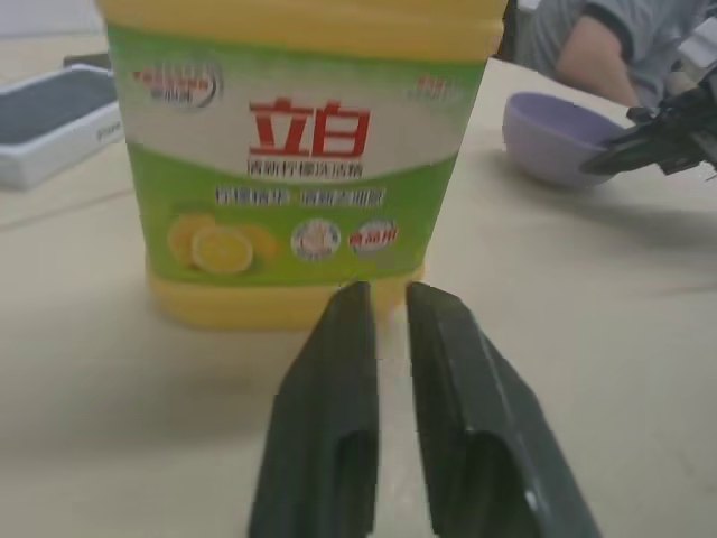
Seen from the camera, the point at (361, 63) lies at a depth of 5.5 inches.
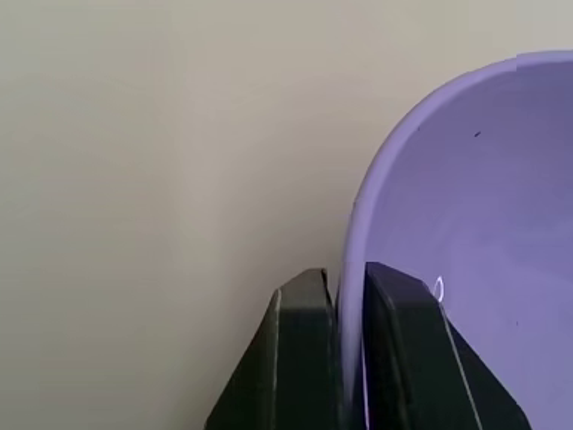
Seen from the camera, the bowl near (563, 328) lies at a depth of 5.3 inches.
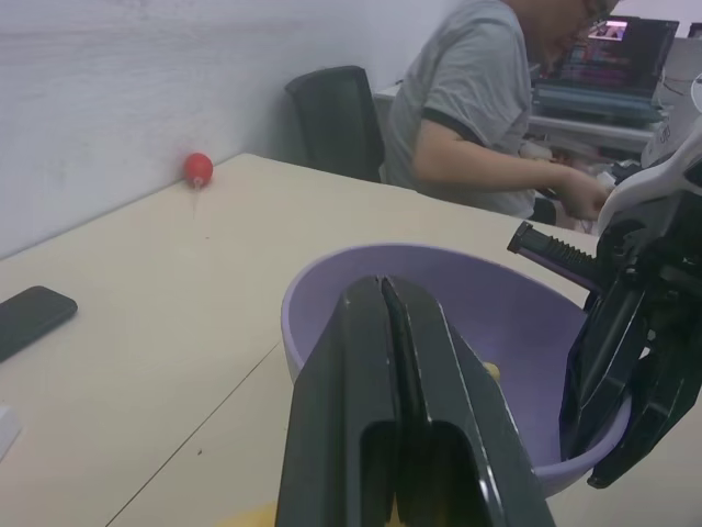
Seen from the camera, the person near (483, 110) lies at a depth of 33.5 inches.
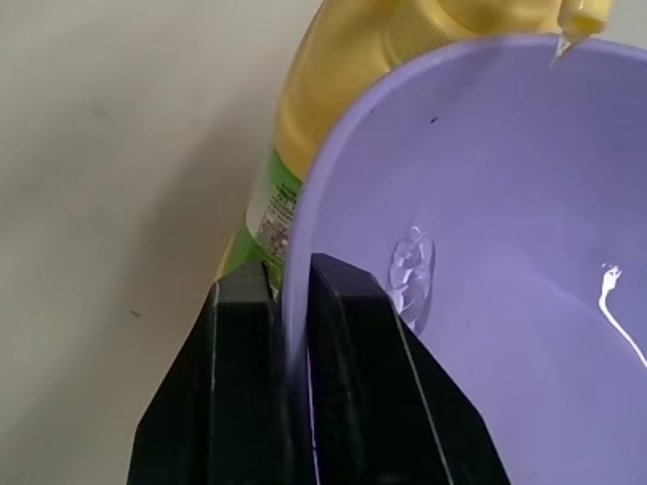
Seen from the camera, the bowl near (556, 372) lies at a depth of 5.9 inches.
